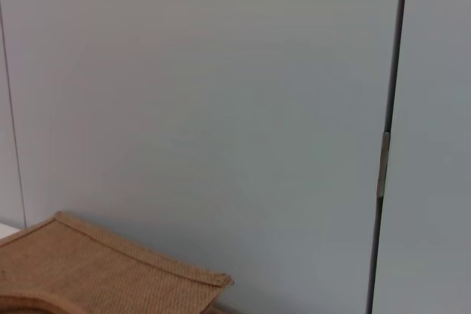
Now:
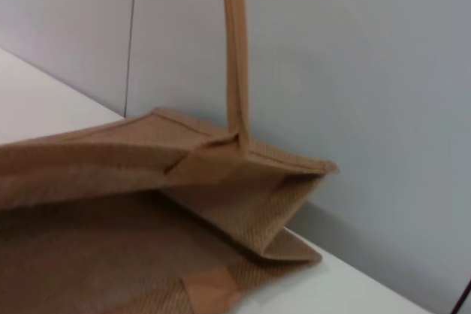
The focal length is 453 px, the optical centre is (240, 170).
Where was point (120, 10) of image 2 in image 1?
[1, 127]
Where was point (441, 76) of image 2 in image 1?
[281, 121]
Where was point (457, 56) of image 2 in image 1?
[288, 100]
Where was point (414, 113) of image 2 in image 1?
[271, 158]
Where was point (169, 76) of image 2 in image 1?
[57, 179]
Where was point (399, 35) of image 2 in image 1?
[238, 94]
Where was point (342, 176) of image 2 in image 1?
[231, 234]
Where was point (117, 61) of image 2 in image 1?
[7, 176]
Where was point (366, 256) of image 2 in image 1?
[275, 311]
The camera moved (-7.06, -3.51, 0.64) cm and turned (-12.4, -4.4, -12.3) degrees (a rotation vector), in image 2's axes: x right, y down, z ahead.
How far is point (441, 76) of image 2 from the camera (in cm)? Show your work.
Match in image 1: (281, 121)
Lens distortion: small
Corrected for the turn = (281, 121) rotated by (12.4, 4.4, 12.3) degrees = (340, 32)
Disparity in x = 340 - 441 = -101 px
Pixels from centre = 340 - 240 = 100 px
Depth = (focal length * move right - pixels from centre * move ahead) / disparity = (453 * (-7.06) - 100 * 0.64) / (-101) = (-3198.18 - 64) / (-101) = -3262.18 / (-101) = 32.3 cm
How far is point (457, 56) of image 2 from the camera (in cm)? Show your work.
Match in image 1: (288, 100)
Lens distortion: small
Corrected for the turn = (288, 100) rotated by (12.4, 4.4, 12.3) degrees = (353, 11)
Disparity in x = 353 - 457 = -104 px
Pixels from centre = 353 - 240 = 113 px
Depth = (focal length * move right - pixels from centre * move ahead) / disparity = (453 * (-7.06) - 113 * 0.64) / (-104) = (-3198.18 - 72.32) / (-104) = -3270.5 / (-104) = 31.4 cm
